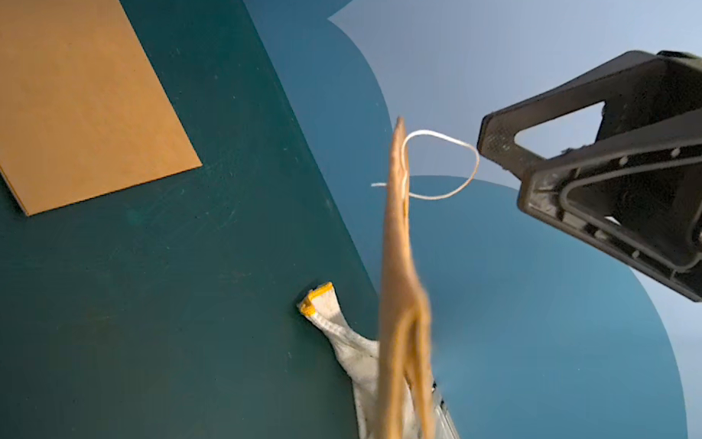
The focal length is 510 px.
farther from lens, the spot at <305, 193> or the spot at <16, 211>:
The spot at <305, 193>.
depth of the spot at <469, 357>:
73.6 cm.
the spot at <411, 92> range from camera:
65.8 cm.
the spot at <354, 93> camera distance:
67.5 cm.
